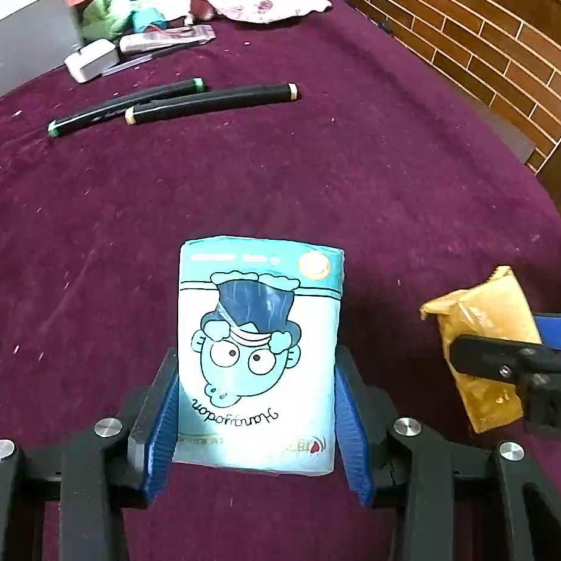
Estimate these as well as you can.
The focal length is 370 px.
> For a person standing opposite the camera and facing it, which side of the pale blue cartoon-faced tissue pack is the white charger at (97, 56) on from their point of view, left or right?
right
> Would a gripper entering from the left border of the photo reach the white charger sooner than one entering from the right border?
yes
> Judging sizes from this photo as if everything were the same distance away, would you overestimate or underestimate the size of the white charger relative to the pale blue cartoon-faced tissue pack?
underestimate
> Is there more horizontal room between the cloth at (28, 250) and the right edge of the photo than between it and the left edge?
yes
